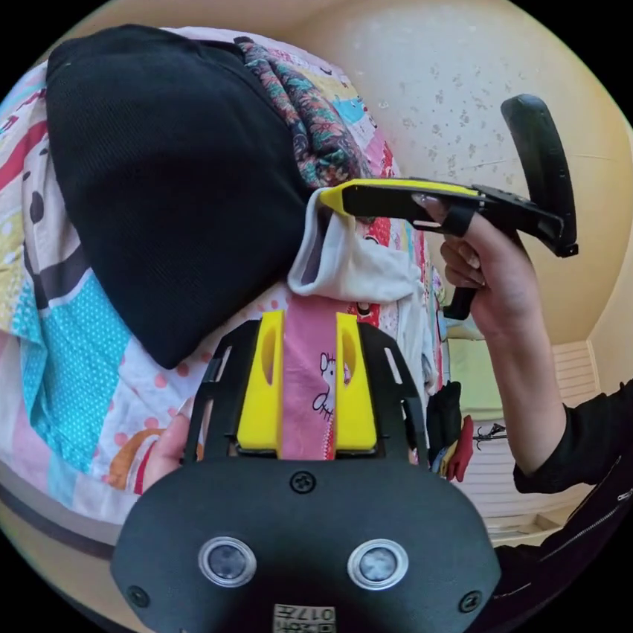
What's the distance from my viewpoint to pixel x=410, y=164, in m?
The camera is 1.20m from pixel x=410, y=164.
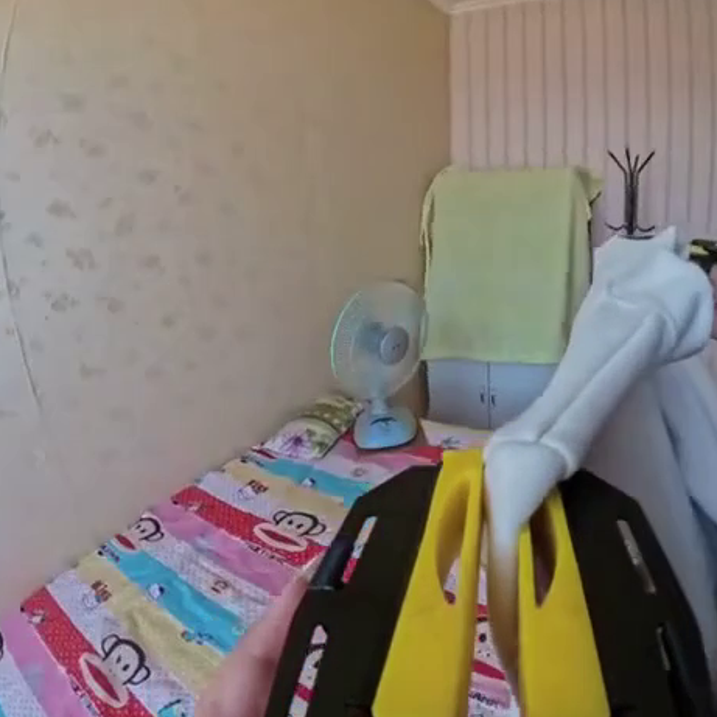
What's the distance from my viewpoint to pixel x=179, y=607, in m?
The camera is 1.11m from pixel x=179, y=607.
